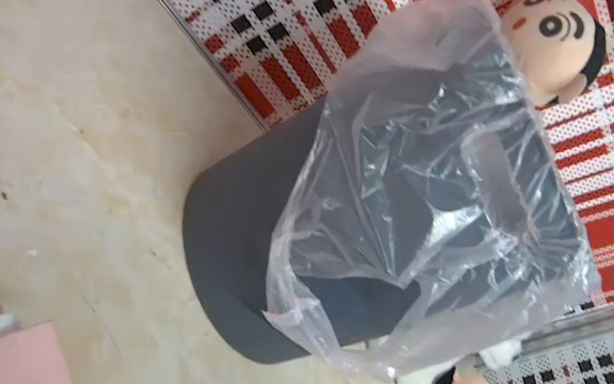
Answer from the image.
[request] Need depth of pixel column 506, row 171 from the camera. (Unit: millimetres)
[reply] 303 mm
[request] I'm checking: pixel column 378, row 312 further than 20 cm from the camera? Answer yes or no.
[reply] Yes
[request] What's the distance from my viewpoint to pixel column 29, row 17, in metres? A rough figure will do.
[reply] 0.38 m
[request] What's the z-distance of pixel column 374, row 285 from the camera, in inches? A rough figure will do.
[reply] 13 in
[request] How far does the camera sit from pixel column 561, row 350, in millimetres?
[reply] 974 mm
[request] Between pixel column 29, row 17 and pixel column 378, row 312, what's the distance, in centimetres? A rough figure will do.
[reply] 32 cm
